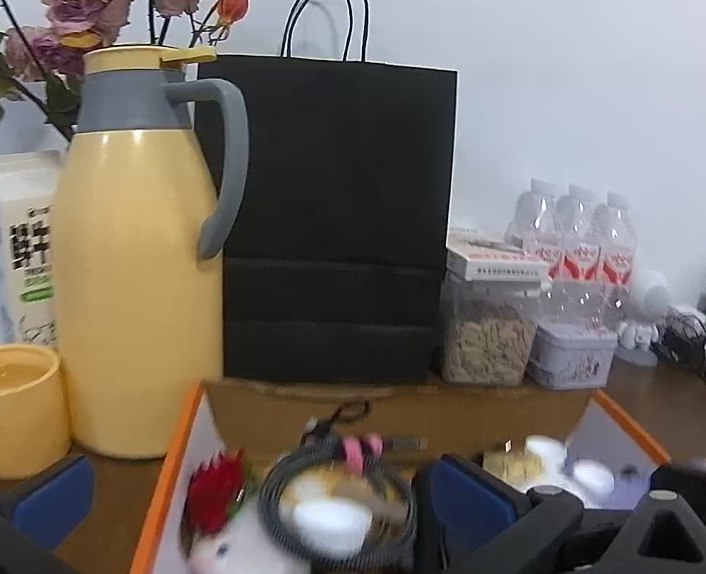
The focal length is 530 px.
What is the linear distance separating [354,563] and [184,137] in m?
0.303

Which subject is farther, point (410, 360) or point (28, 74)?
point (410, 360)

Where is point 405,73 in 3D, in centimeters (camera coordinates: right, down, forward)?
(5.6, -20.6, 49.0)

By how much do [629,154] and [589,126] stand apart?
83 mm

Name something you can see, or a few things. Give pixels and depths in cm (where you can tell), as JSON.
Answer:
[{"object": "coiled cable", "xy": [339, 511]}, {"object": "orange-edged box", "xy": [154, 518], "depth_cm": 22.2}, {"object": "red flower", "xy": [214, 483], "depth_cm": 27.5}, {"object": "white plush cat", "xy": [250, 554], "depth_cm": 24.3}, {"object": "black bag", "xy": [332, 222], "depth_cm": 52.1}, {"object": "yellow mug", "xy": [4, 411], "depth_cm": 30.9}]

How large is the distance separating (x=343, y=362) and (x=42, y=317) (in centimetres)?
30.2

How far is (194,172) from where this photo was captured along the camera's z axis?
1.206 ft

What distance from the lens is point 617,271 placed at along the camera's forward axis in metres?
0.661

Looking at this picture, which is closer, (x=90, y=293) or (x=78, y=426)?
(x=90, y=293)

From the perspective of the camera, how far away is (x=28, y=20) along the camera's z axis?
0.491 m

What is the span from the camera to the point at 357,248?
1.737 feet

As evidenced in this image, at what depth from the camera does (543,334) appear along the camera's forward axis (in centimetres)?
59.7

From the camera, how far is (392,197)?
520 millimetres

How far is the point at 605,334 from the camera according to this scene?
1.975ft

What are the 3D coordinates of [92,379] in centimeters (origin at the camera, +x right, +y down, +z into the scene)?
(-19.4, 6.8, 36.2)

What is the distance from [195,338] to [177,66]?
204mm

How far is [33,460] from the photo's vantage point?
1.094ft

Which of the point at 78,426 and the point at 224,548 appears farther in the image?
the point at 78,426
